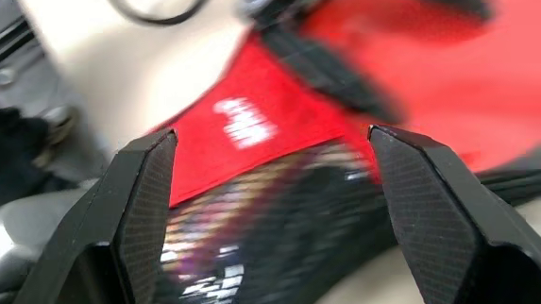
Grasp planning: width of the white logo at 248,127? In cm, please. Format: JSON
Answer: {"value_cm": 2.1}
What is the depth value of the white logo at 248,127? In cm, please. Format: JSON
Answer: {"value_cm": 20.2}
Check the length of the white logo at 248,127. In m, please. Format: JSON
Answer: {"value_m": 0.034}
